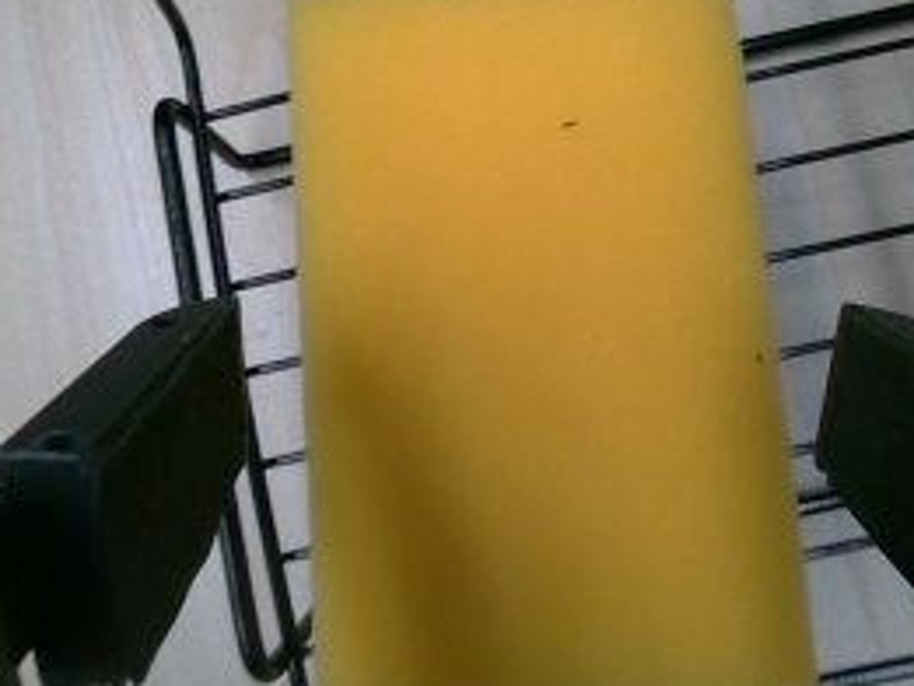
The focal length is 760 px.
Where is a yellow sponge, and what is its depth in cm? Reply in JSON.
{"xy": [541, 323], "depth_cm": 11.0}
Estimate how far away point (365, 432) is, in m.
0.110
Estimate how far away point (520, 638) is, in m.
0.105
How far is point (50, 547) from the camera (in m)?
0.063
